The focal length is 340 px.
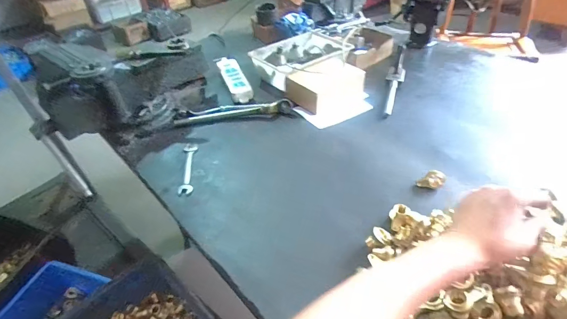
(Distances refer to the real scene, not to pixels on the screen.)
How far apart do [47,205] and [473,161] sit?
1372 millimetres

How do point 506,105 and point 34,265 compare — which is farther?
point 34,265

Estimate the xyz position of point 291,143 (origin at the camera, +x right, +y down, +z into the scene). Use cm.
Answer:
(1.6, -3.4, 71.7)

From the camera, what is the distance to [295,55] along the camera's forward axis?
991 mm

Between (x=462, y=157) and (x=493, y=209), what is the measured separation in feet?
1.202

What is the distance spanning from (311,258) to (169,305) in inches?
14.70

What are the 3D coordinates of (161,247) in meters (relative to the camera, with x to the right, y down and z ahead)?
(-0.486, 0.351, 1.356)

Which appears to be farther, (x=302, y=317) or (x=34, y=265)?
(x=34, y=265)

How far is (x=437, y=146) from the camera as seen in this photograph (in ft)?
2.322

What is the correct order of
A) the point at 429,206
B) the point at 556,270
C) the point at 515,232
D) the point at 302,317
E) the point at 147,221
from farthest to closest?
1. the point at 147,221
2. the point at 429,206
3. the point at 556,270
4. the point at 515,232
5. the point at 302,317

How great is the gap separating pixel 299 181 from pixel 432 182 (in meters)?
0.236

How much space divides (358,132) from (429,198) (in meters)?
0.214

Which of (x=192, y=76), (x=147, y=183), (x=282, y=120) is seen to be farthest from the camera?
(x=192, y=76)

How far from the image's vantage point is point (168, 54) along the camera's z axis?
803 millimetres

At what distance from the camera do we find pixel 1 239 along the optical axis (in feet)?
3.590

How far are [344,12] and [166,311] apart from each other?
44.26 inches

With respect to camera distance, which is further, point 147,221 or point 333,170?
point 147,221

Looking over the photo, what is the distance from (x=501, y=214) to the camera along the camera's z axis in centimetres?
33.7

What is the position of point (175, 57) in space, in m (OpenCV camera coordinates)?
(-0.261, -0.246, 0.824)

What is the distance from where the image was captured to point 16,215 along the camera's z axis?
114.6 centimetres

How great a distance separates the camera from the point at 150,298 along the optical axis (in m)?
0.781

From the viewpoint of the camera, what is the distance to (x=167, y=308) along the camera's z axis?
0.739m

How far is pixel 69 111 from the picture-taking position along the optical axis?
2.381 ft
